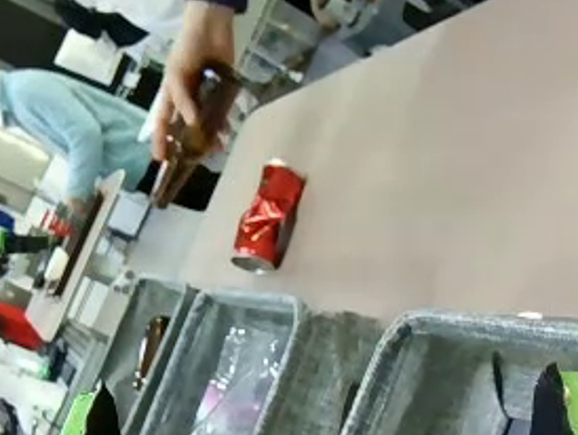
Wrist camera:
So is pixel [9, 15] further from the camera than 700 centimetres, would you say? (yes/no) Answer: no
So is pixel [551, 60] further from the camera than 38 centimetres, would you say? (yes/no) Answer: yes
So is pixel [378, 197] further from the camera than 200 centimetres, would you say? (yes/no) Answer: no
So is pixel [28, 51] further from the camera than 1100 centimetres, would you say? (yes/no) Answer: no
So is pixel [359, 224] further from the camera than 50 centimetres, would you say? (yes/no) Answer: yes
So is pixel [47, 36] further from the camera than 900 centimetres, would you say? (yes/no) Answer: no
